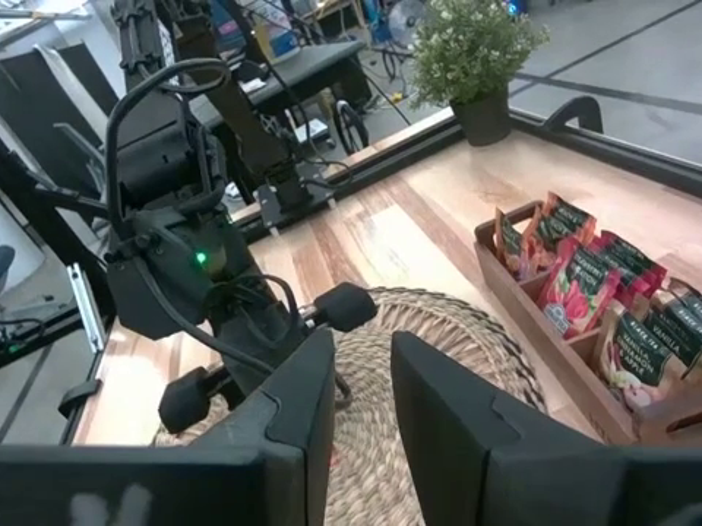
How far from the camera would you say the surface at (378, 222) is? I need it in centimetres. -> The camera sees the surface at (378, 222) at a depth of 68.2 cm.
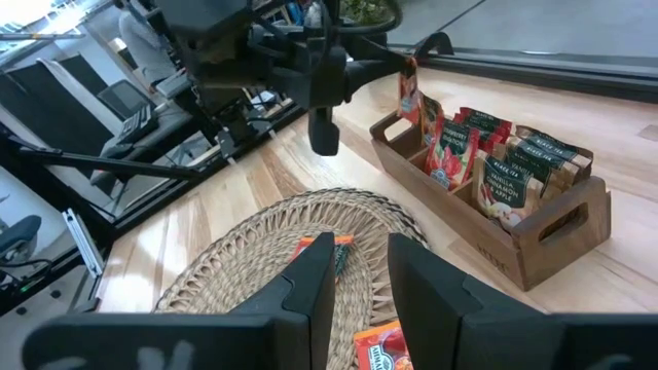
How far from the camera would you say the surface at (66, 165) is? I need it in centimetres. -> The camera sees the surface at (66, 165) at a depth of 61.8 cm.
